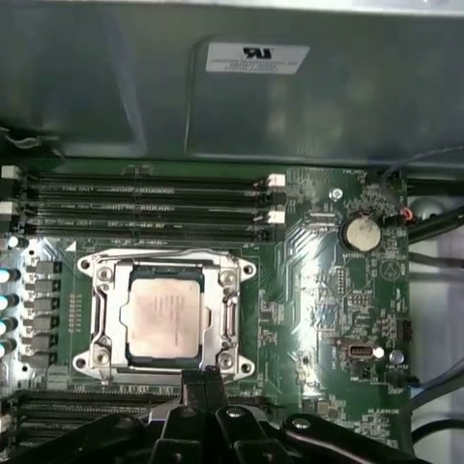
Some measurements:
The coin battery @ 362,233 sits 8.7 inches from the camera.
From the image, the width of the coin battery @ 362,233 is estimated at 0.9 inches.
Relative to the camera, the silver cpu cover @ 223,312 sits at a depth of 8.5 inches.
